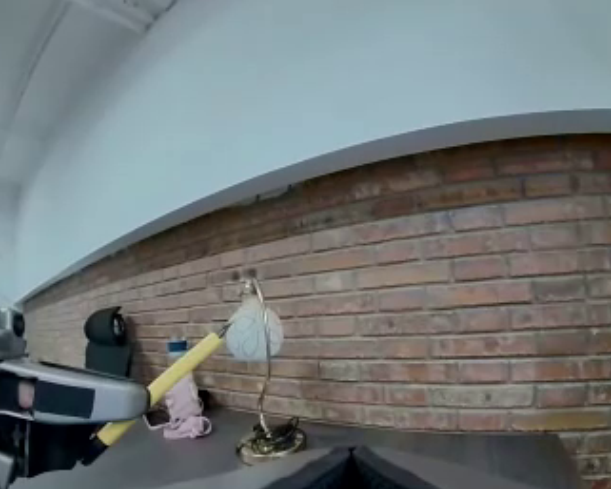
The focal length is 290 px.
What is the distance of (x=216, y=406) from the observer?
89.2 centimetres

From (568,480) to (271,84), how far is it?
110.1 cm

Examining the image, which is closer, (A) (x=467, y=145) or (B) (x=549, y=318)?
(B) (x=549, y=318)

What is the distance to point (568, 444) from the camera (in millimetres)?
361

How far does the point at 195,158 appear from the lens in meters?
0.907

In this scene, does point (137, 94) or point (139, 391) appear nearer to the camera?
point (139, 391)

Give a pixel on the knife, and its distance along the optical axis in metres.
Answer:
[164,383], 0.196 metres

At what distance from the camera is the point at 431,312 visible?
0.596 metres

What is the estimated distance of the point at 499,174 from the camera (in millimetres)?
570

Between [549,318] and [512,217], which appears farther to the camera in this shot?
[512,217]

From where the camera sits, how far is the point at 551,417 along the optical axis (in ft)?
1.312

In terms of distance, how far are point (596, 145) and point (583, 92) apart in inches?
6.19

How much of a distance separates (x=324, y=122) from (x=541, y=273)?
1.942 feet

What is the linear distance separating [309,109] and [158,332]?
101.8cm

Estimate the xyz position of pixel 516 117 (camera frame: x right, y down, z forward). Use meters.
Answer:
(0.392, -0.269, 0.461)

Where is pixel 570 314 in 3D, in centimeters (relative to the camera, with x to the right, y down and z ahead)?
(54.7, 12.4, 43.2)

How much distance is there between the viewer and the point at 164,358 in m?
1.099

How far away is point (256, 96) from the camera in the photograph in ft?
2.659
